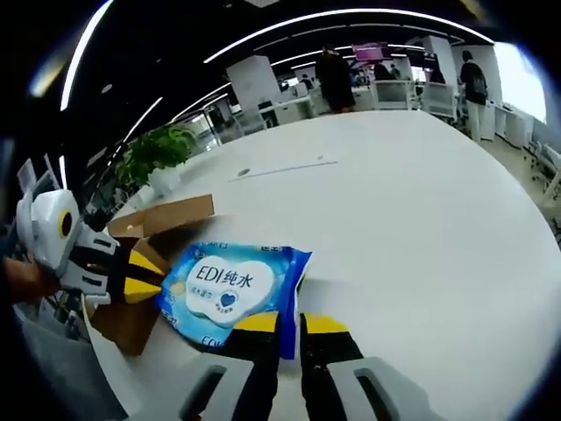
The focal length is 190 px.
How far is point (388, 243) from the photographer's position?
184 millimetres

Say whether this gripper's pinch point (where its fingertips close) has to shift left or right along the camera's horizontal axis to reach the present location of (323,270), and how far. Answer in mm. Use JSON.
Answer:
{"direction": "right", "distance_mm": 24}

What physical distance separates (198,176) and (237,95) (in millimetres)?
5429

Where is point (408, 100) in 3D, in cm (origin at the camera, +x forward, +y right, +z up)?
(153.2, 147.0, 153.0)

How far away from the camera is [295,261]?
0.522ft

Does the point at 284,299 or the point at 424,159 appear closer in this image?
the point at 284,299

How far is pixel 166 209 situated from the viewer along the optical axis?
0.230 m

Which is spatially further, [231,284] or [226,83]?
[226,83]

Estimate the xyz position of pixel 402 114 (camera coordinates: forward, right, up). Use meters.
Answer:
(0.579, 0.487, 0.474)

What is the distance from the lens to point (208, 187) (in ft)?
1.680

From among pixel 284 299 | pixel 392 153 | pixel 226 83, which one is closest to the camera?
pixel 284 299

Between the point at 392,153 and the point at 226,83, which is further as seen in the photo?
the point at 226,83

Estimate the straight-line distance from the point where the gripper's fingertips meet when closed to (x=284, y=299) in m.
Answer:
0.018

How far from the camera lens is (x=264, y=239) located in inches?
10.08

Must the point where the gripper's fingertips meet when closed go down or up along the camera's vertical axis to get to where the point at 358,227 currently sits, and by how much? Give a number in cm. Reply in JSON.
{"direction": "up", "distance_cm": 5.2}

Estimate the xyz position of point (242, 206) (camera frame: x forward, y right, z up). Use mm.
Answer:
(347, -89, 36)

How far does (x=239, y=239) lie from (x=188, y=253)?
80 millimetres

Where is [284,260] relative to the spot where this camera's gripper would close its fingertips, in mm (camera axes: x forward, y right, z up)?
(45, -15, 23)

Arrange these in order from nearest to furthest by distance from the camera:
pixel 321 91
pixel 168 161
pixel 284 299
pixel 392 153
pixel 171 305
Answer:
pixel 284 299
pixel 171 305
pixel 392 153
pixel 168 161
pixel 321 91

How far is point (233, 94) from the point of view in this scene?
14.650 ft

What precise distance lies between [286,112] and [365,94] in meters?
1.328

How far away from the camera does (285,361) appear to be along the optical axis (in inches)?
5.01

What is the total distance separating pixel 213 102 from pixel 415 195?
21.022 ft

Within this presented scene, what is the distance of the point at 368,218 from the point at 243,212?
0.213m

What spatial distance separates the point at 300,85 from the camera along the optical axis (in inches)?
166.95

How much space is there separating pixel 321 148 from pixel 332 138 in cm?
8.6

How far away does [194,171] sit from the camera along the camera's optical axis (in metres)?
0.783
